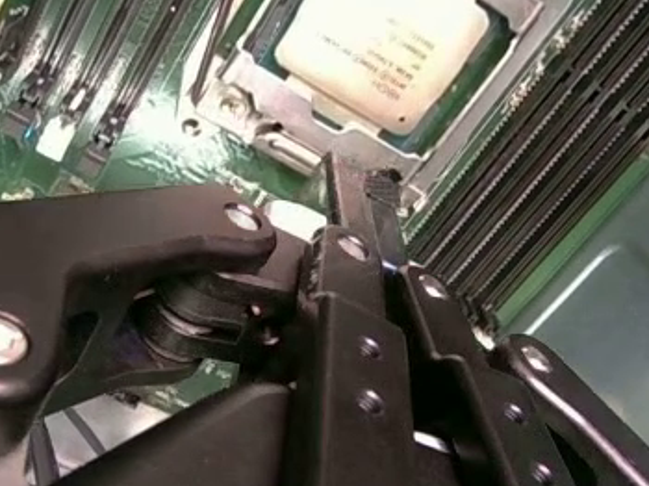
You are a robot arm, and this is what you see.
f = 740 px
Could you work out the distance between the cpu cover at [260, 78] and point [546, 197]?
My estimate is 9.0 centimetres.
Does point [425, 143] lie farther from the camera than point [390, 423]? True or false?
True
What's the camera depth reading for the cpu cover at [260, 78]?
It's about 18.5 centimetres away.
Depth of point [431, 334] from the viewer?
Estimated at 11.3 centimetres.
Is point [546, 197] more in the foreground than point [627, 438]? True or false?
False
